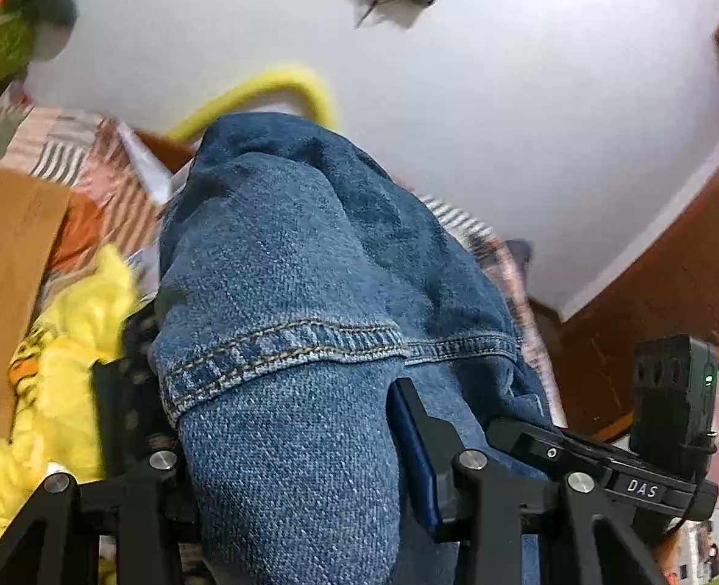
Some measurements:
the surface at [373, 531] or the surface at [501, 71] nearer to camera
Going with the surface at [373, 531].
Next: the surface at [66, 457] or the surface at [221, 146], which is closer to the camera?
That's the surface at [221, 146].
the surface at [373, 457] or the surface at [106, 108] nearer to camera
The surface at [373, 457].
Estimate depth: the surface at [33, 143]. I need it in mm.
The camera is 444 millimetres from the surface at [33, 143].
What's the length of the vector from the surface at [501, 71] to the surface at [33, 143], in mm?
Looks like 1387 millimetres.
